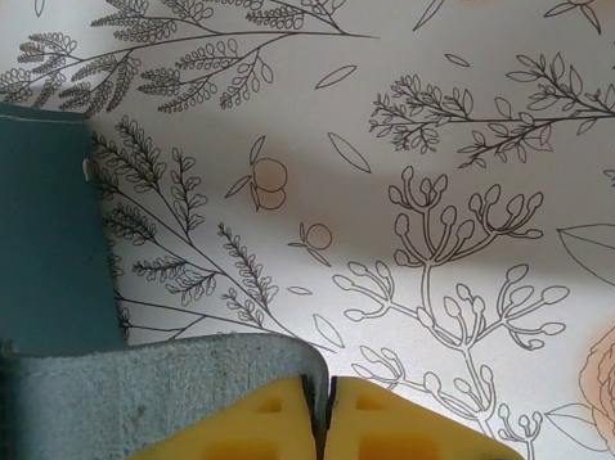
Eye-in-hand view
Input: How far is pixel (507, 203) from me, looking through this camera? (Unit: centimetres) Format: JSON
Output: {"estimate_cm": 11.6}
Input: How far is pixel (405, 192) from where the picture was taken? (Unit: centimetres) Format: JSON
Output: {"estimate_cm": 12.2}
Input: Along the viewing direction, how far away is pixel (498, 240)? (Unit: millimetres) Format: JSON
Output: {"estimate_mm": 118}
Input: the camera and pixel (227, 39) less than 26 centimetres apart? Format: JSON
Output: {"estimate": true}
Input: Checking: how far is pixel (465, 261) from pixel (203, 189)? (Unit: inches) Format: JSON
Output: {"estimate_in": 2.8}
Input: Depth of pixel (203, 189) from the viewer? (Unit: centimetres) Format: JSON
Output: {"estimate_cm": 13.6}
